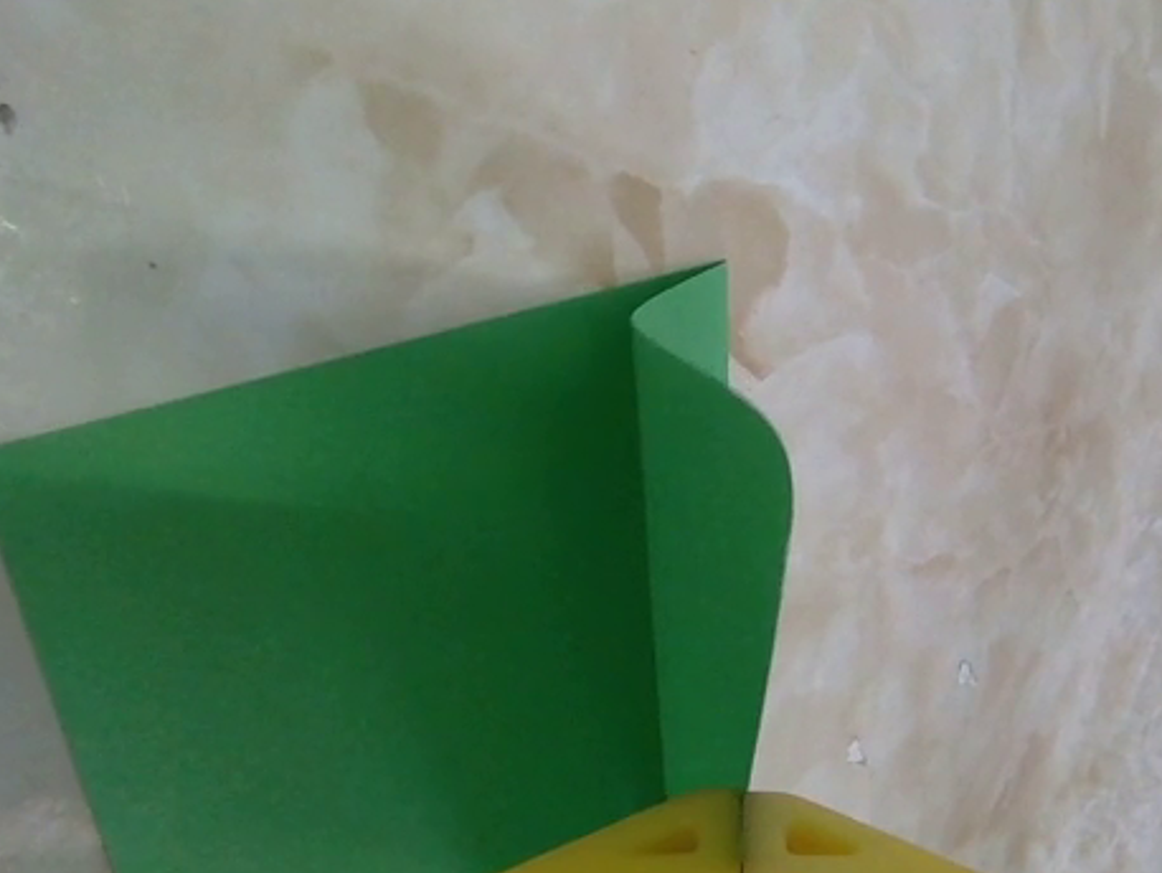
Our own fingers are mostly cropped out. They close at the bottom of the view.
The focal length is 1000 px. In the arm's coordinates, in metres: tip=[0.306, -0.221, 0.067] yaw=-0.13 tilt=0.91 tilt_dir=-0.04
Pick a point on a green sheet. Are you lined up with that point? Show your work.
Green sheet: at (386, 620)
Spot straight below the gripper: (421, 659)
Offset right in the image ~ -0.004 m
Offset up in the image ~ 0.007 m
Image right, in the arm's axes = (cos(yaw), sin(yaw)) = (cos(-0.13), sin(-0.13)) = (0.992, -0.130)
Image up, in the arm's axes = (-sin(yaw), cos(yaw)) = (0.130, 0.992)
Move = offset right * image right + offset up * image up = -0.004 * (0.992, -0.130) + 0.007 * (0.130, 0.992) = (-0.003, 0.007) m
New position = tip + move = (0.306, -0.221) + (-0.003, 0.007) = (0.303, -0.214) m
Distance to move = sqrt((-0.003)**2 + 0.007**2) = 0.008 m
Lined up (within 0.02 m)? 0.008 < 0.02, so yes
